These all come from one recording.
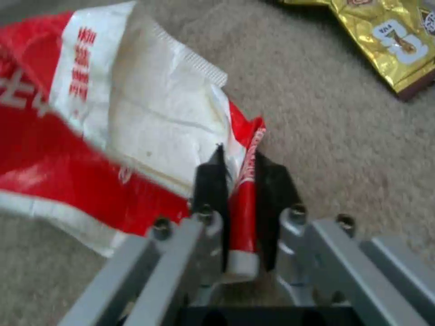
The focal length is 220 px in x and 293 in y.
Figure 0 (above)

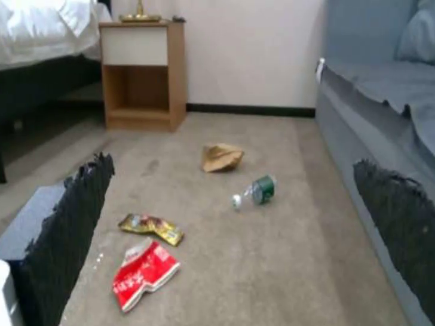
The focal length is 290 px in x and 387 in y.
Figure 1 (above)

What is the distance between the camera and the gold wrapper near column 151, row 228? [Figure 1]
roughly 83.5 centimetres
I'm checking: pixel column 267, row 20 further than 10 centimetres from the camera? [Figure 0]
yes
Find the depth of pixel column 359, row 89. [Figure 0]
roughly 16.5 centimetres
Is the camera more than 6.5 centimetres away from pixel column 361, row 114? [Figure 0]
yes
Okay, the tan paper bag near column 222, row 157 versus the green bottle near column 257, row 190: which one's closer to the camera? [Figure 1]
the green bottle
